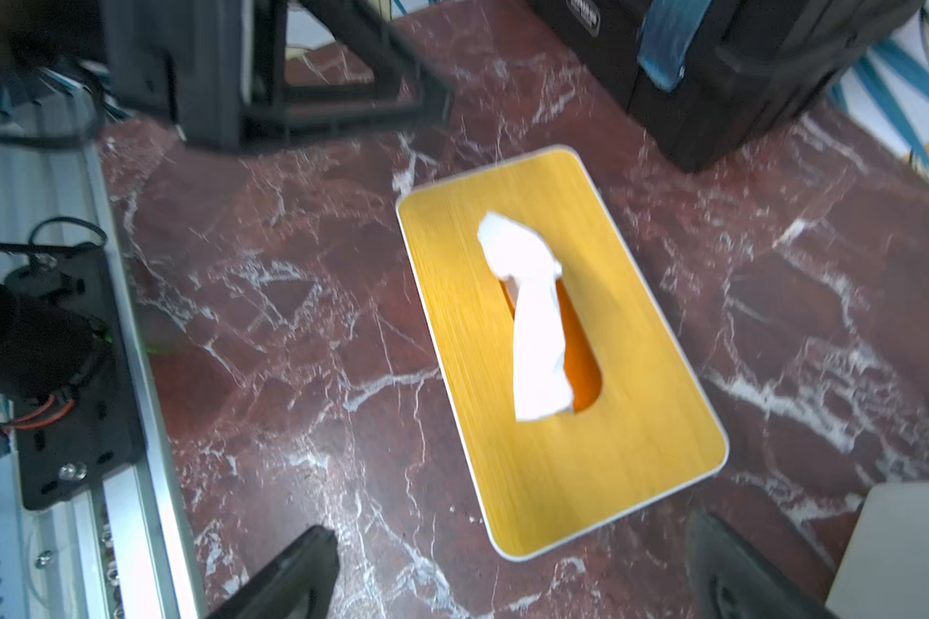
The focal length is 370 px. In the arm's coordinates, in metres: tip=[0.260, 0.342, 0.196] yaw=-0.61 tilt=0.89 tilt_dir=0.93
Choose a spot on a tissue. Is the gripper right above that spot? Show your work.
Tissue: pixel (521, 260)
Going straight down, the gripper lands at: (504, 517)
Gap right in the picture ≈ 0.005 m
Gap up in the picture ≈ 0.097 m
Picture right, in the arm's axes = (cos(yaw), sin(yaw)) = (cos(-0.61), sin(-0.61)) = (0.820, -0.573)
Picture up, in the arm's axes = (-sin(yaw), cos(yaw)) = (0.573, 0.820)
Move = gap right × picture right + gap up × picture up = 0.005 × (0.820, -0.573) + 0.097 × (0.573, 0.820) = (0.060, 0.077) m
Goal = tip + move = (0.260, 0.342) + (0.060, 0.077) = (0.320, 0.419) m
Distance to move = √(0.060² + 0.077²) = 0.098 m
Lined up (within 0.02 m)? 0.098 ≥ 0.02, so no
